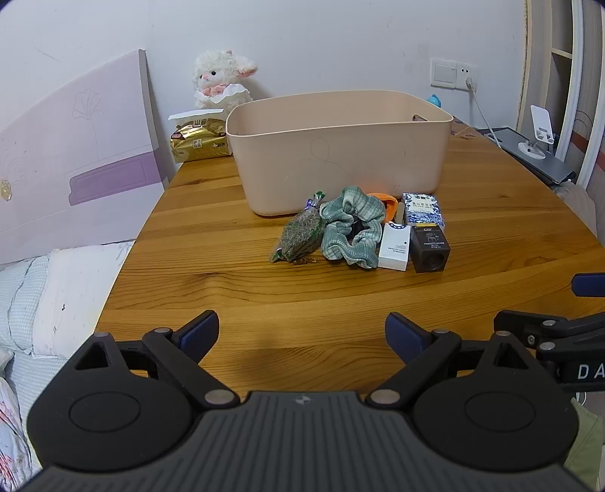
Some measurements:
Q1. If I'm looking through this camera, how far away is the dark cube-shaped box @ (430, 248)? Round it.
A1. 26 centimeters.

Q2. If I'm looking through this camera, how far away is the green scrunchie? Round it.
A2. 31 centimeters.

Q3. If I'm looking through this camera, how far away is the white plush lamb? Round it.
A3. 55 centimeters.

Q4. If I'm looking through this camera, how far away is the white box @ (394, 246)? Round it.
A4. 29 centimeters.

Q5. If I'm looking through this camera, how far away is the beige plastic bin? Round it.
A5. 31 centimeters.

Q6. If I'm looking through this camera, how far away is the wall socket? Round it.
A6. 65 centimeters.

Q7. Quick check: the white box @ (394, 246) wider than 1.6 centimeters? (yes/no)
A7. yes

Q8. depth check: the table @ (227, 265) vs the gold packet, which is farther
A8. The gold packet, I'd say.

